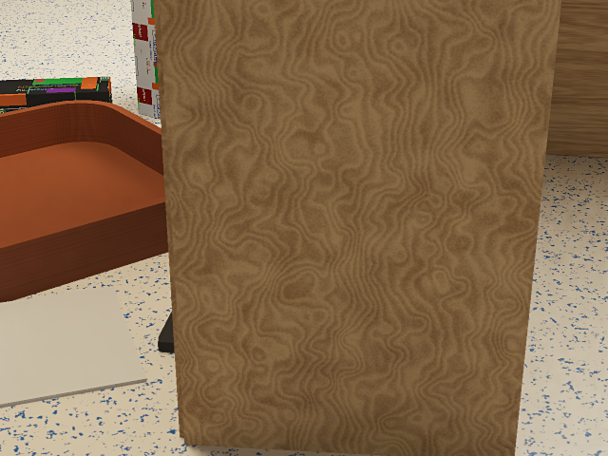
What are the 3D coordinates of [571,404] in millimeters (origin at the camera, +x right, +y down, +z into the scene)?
(135, 89, 545)

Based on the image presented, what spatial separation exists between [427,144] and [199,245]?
109mm

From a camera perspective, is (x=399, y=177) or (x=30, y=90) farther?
(x=30, y=90)

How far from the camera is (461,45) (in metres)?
0.42

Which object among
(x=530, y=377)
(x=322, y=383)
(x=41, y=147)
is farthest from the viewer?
(x=41, y=147)

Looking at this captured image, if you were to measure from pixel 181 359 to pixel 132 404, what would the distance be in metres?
0.07

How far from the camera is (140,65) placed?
3.029 ft

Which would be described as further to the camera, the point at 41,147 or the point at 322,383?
the point at 41,147

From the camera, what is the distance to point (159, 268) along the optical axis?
680mm

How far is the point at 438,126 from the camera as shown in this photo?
43.5 cm

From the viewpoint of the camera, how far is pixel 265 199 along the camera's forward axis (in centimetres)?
45.6

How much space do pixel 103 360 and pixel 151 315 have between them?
55 mm

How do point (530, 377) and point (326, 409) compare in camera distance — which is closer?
point (326, 409)

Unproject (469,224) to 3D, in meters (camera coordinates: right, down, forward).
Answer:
(0.070, -0.001, 0.452)

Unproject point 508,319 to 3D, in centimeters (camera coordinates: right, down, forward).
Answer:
(8.9, 4.0, 47.0)

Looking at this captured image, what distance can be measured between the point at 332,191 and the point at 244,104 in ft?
0.17

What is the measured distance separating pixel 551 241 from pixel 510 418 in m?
0.25

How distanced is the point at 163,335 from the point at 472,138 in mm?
233

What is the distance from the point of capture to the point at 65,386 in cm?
55.5

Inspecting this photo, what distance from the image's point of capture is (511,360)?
1.570 feet

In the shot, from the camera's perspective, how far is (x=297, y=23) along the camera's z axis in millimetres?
422

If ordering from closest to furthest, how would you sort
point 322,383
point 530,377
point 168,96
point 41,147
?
point 168,96 → point 322,383 → point 530,377 → point 41,147

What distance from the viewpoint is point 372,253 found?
462 millimetres
